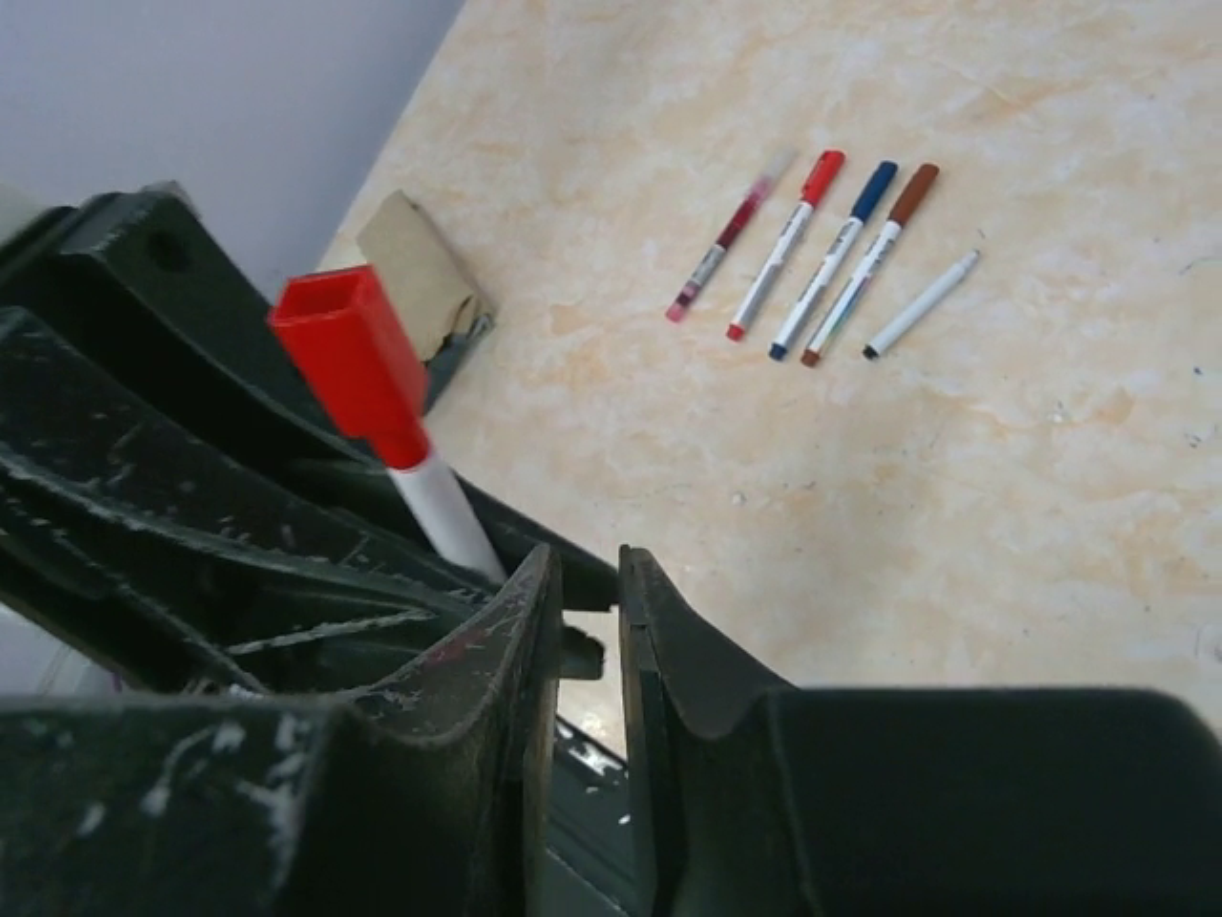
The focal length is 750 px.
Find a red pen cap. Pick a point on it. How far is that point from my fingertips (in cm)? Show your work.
Where the fingertips would meet: at (591, 566), depth ≈ 14.9 cm
Red pen cap: at (333, 319), depth ≈ 9.9 cm
Ahead = object depth - fingertip depth = 9.9 - 14.9 = -5.0 cm
Right of the fingertips ≈ -3.3 cm
Down from the fingertips ≈ -3.9 cm
Total distance = √(ahead² + right² + down²) = √((-5.0)² + (-3.3)² + (-3.9)²) = 7.1 cm
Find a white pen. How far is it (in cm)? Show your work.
Position in the image: (961, 268)
Edges: (865, 356), (980, 252)
Apparent size = √((980 - 865)² + (356 - 252)²) = 155 px
Real size ≈ 8.6 cm
Depth = focal length × real size / apparent size = 750 × 8.6 / 155 = 41.6 cm
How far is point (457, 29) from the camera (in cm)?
75.4
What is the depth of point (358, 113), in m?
0.775
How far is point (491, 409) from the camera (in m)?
0.561
